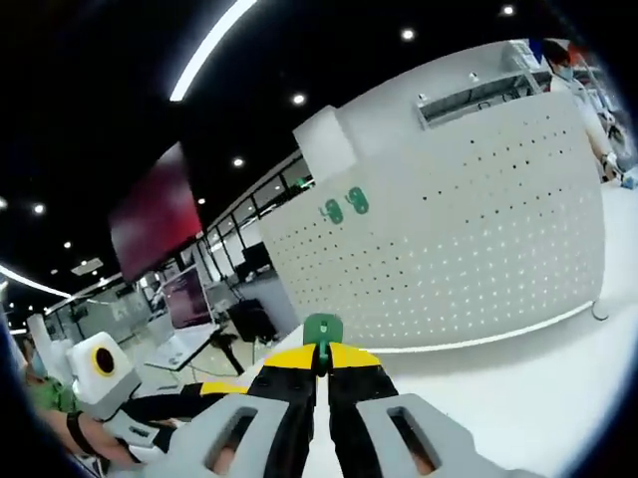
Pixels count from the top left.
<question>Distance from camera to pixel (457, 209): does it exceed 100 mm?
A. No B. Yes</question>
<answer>B</answer>
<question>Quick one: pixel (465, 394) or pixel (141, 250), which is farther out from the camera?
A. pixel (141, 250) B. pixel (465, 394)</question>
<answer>A</answer>
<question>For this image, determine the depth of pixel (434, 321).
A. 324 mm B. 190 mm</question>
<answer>A</answer>
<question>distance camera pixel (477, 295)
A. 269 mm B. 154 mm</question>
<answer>A</answer>
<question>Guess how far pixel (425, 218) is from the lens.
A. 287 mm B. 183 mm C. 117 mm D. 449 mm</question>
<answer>A</answer>
